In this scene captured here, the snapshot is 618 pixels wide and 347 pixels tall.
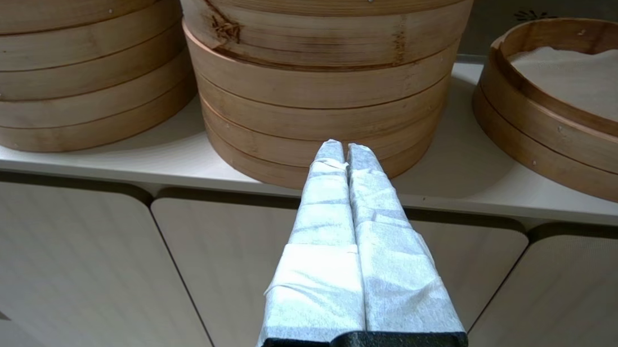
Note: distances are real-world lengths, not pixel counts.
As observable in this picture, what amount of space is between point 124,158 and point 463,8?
1.032 ft

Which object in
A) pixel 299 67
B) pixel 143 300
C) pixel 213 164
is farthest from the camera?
pixel 143 300

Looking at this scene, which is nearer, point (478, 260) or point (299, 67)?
point (299, 67)

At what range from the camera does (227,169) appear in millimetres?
337

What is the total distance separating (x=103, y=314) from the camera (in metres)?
0.560

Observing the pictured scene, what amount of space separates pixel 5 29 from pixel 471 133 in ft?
1.348

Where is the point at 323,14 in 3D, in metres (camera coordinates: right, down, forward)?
(0.009, -0.094, 0.214)

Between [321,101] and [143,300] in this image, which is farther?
[143,300]

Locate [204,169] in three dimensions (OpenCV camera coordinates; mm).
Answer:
(-96, -4, 337)

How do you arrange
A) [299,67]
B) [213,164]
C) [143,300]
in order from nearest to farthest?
[299,67] → [213,164] → [143,300]

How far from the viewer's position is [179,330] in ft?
1.898

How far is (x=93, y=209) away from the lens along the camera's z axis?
1.218ft

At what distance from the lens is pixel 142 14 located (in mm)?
301

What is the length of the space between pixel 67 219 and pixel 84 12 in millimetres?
225

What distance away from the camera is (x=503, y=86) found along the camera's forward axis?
345 millimetres

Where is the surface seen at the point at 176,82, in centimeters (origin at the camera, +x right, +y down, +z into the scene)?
(-13.4, -9.2, 36.9)

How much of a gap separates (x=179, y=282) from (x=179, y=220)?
0.136 meters

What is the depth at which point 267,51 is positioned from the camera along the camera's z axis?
23.8cm

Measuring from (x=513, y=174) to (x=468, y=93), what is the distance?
121 mm

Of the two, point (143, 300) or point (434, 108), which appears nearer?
point (434, 108)

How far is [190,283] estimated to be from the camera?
1.522ft

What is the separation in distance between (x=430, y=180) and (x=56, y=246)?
1.405 ft

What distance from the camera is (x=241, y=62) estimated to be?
0.812 feet
